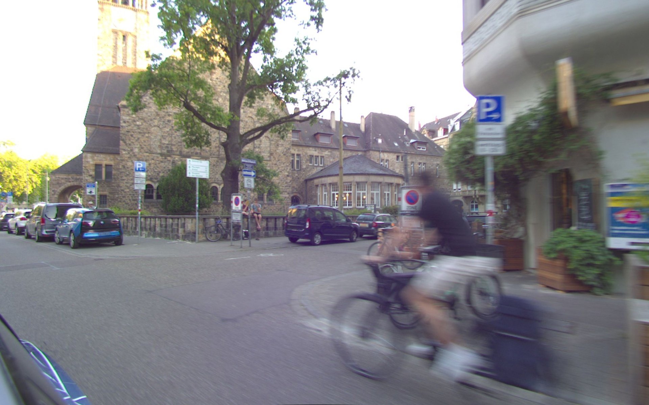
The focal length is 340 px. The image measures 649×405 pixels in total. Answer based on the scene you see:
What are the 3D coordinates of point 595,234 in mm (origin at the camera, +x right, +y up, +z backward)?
(4372, -507, -5339)

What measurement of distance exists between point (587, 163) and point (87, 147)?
3761 cm

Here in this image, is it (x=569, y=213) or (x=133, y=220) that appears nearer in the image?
(x=569, y=213)

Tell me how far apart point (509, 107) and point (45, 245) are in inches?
731

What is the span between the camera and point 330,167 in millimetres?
40470

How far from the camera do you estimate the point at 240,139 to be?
20.8 meters

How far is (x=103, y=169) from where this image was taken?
3157 cm

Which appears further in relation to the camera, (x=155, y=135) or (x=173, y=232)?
(x=155, y=135)

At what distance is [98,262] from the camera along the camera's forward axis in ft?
32.1

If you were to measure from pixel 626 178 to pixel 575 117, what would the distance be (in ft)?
3.93

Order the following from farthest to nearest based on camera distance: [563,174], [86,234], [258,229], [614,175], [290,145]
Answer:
[290,145] > [258,229] > [86,234] > [563,174] > [614,175]

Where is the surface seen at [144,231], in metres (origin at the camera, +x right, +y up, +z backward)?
(-9.19, -1.54, -17.76)

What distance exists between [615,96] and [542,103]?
1.04 meters

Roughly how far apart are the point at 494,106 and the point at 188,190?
2822 centimetres

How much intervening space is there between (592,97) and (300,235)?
445 inches

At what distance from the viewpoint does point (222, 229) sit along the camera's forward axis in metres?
15.6

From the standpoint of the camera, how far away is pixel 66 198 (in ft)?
174

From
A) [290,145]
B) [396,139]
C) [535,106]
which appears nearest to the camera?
[535,106]

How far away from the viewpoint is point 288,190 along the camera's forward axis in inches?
1443

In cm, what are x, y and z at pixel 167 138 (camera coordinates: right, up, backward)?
(-1434, 580, -3177)

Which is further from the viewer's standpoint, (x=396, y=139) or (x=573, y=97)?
(x=396, y=139)

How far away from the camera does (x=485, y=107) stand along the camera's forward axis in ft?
16.7

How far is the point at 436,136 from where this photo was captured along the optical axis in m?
67.8
